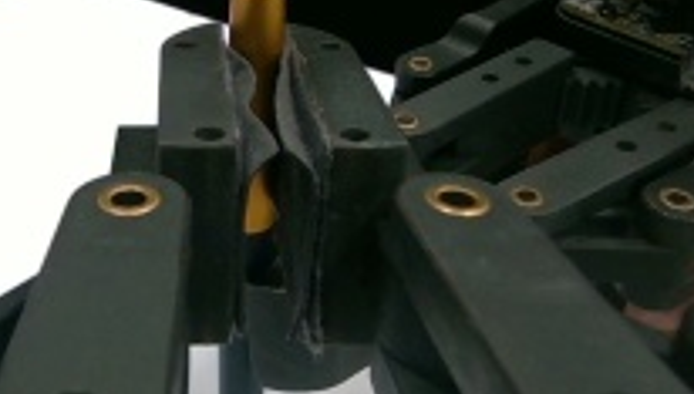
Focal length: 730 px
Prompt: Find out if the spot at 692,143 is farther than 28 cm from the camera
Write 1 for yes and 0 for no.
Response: 0

